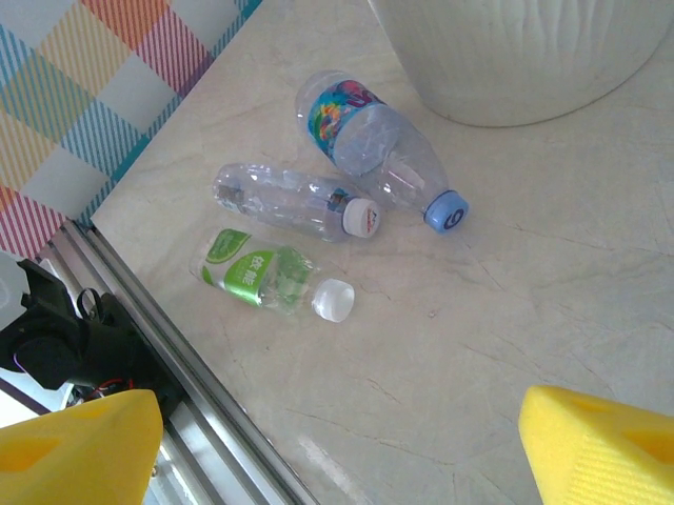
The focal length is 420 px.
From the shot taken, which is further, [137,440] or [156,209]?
[156,209]

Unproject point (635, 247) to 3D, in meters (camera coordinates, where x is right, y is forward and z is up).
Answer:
(0.203, 0.274, 0.004)

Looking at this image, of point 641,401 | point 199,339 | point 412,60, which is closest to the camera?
point 641,401

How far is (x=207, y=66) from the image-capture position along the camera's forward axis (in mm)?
690

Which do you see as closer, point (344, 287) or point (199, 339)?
point (344, 287)

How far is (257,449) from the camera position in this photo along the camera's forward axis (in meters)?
0.339

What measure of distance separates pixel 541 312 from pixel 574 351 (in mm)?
32

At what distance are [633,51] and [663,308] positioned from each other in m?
0.181

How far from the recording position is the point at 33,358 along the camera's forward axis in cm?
33.6

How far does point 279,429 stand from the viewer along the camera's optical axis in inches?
13.29

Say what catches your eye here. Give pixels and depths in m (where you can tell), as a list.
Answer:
- crushed green-labelled bottle (253, 274): 0.343 m
- bare clear bottle (284, 200)
- rail (190, 368): 0.408 m
- blue-labelled bottle (363, 132): 0.339 m

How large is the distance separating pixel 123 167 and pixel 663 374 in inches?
28.17

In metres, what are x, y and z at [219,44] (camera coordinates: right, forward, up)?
(-0.188, 0.688, 0.351)

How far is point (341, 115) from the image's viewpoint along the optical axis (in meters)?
0.349

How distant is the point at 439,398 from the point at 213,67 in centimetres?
57.3

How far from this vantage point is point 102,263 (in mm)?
552

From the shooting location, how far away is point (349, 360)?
335 mm

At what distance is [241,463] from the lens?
0.341 m
